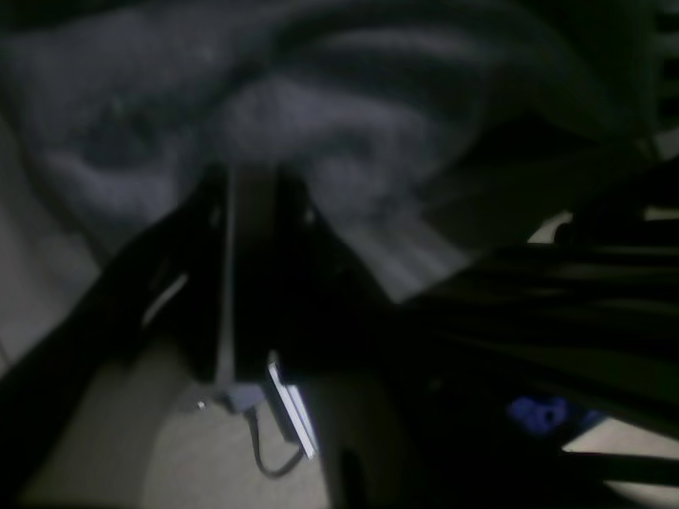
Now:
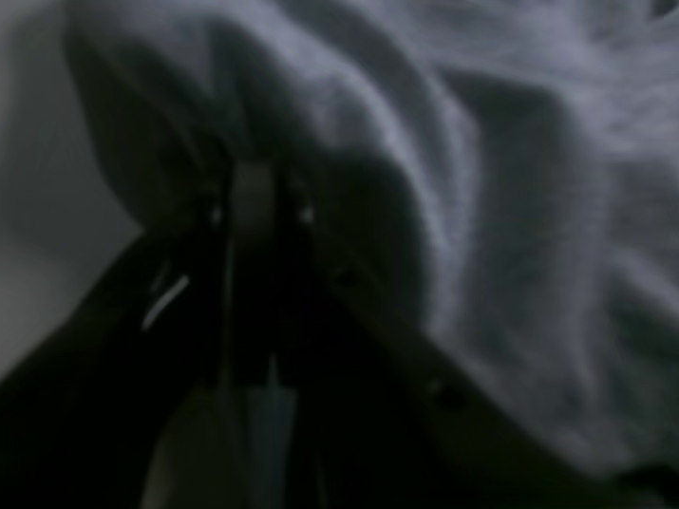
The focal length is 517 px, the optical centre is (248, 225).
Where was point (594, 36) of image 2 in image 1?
out of view
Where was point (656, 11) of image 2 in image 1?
out of view
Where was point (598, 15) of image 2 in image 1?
out of view
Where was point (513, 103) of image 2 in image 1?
out of view
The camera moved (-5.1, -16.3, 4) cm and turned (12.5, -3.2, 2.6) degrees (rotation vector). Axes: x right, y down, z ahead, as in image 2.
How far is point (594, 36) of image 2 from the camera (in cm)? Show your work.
In image 1: out of view, so can't triangulate
Depth by eye: about 18.1 cm
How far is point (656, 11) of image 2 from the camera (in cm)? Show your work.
In image 1: out of view, so can't triangulate
Depth by eye: about 18.7 cm
